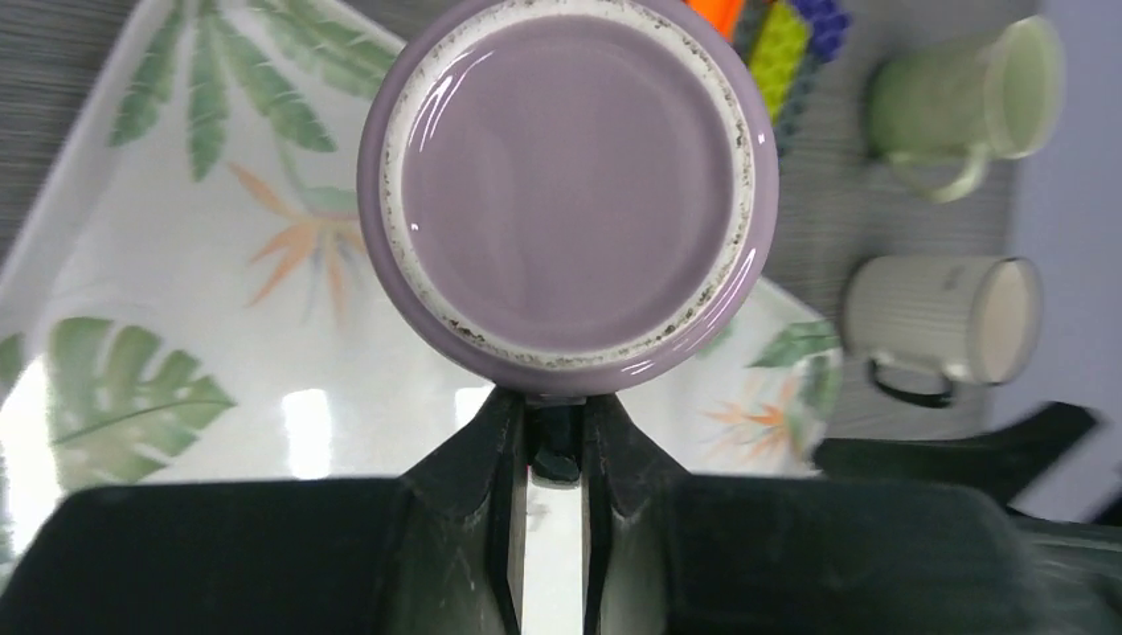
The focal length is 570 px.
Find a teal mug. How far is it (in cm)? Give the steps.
Location: (963, 98)
Edge pixels: (947, 41), (988, 163)
Span in pixels = sqrt((988 - 947)^2 + (163 - 41)^2) = 129 px
Actual span ≈ 8.8 cm
Distance from the camera = focal length * actual span / span in pixels = 570 * 8.8 / 129 = 38.9 cm
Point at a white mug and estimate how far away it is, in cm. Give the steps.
Location: (941, 318)
Edge pixels: (941, 257), (941, 406)
Span in pixels = 406 - 257 = 149 px
Actual span ≈ 10.6 cm
Distance from the camera = focal length * actual span / span in pixels = 570 * 10.6 / 149 = 40.6 cm
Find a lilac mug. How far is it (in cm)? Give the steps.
Location: (570, 166)
Edge pixels: (359, 197), (777, 197)
Span in pixels = 777 - 359 = 418 px
Actual span ≈ 7.9 cm
Distance from the camera = focal length * actual span / span in pixels = 570 * 7.9 / 418 = 10.8 cm
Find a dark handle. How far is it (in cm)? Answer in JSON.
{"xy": [937, 400], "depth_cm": 38.0}
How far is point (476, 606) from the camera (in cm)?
6.1
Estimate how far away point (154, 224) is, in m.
0.216
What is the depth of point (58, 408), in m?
0.208
